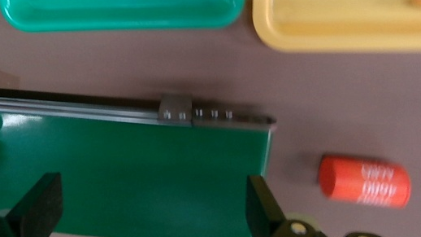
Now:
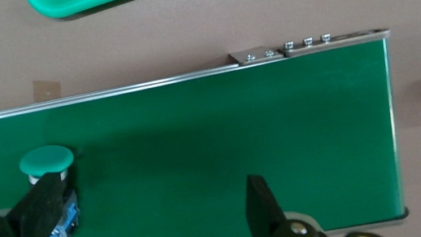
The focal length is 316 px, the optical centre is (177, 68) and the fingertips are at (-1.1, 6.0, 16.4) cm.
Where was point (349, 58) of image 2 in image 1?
[239, 138]
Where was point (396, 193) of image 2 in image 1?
[251, 235]
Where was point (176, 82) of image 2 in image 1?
[94, 119]
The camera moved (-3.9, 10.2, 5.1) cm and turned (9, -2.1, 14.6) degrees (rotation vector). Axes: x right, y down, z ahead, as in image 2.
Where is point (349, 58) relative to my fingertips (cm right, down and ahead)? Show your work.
Match in image 1: (239, 138)
Lens distortion: small
Corrected for the turn = (239, 138) rotated by (-9, 2.1, -14.6) degrees = (277, 172)
Parallax in y = 172 - 58 = 114 px
Pixels from centre = 172 - 68 = 104 px
Depth = (focal length * move down - pixels from centre * move ahead) / parallax = (316 * 10.2 - 104 * 5.1) / 114 = (3223.2 - 530.4) / 114 = 2692.8 / 114 = 23.6 cm
Right of the camera ~ 13.0 cm
Down from the camera ~ -0.7 cm
From the fingertips = (right, down, depth) - fingertips = (13.0, -0.7, 23.6) - (-1.1, 6.0, 16.4) = (14.1, -6.7, 7.2) cm
Is that point where the fingertips would close? no
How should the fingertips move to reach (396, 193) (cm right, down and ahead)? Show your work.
Match in image 1: (251, 235)
Lens distortion: small
Corrected for the turn = (251, 235) rotated by (-9, 2.1, -14.6) degrees = (322, 277)
Parallax in y = 277 - 193 = 84 px
Pixels from centre = 277 - 68 = 209 px
Depth = (focal length * move down - pixels from centre * move ahead) / parallax = (316 * 10.2 - 209 * 5.1) / 84 = (3223.2 - 1065.9) / 84 = 2157.3 / 84 = 25.7 cm
Right of the camera ~ 18.1 cm
Down from the camera ~ 10.3 cm
From the fingertips = (right, down, depth) - fingertips = (18.1, 10.3, 25.7) - (-1.1, 6.0, 16.4) = (19.2, 4.3, 9.3) cm
Is that point where the fingertips would close? no
